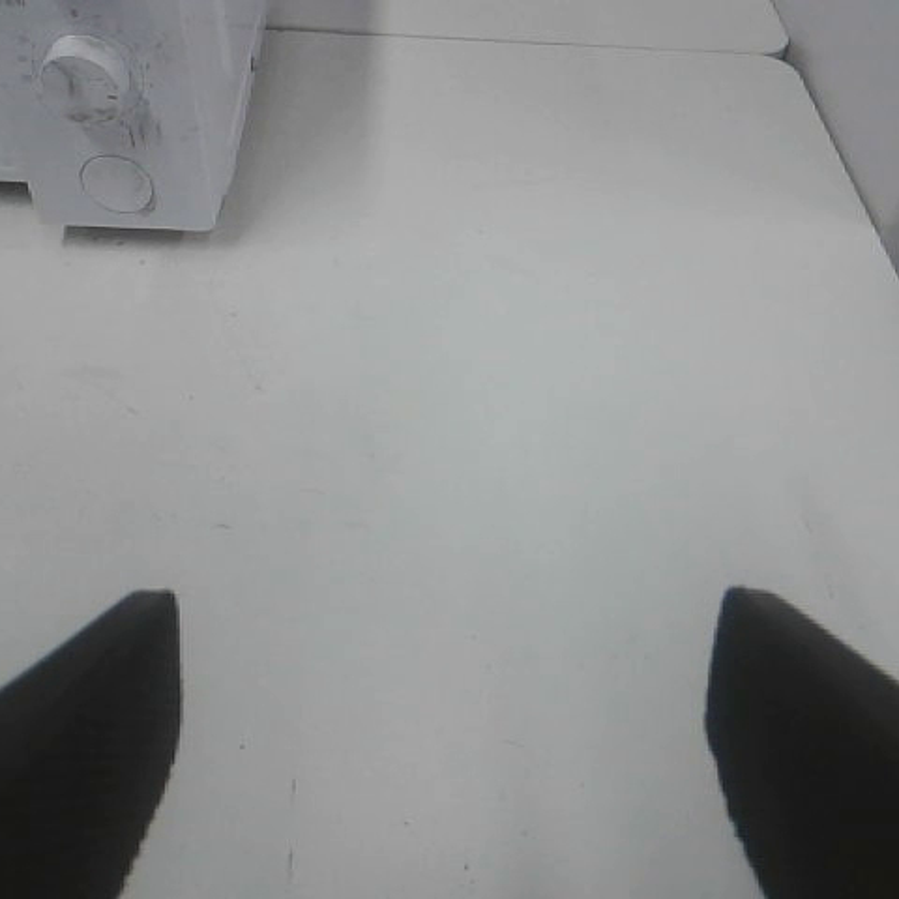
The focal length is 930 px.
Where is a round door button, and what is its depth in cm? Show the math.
Position in the image: (115, 182)
Opposite edges: (83, 184), (152, 184)
Span in the image = 152 − 83 = 69 px
Real span ≈ 3.5 cm
Distance from the camera = focal length × real span / span in the image = 930 × 3.5 / 69 = 47.2 cm
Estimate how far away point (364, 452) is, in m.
0.44
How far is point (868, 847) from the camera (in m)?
0.08
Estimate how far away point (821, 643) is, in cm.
10.1
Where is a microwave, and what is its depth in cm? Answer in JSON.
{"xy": [105, 103], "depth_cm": 42.8}
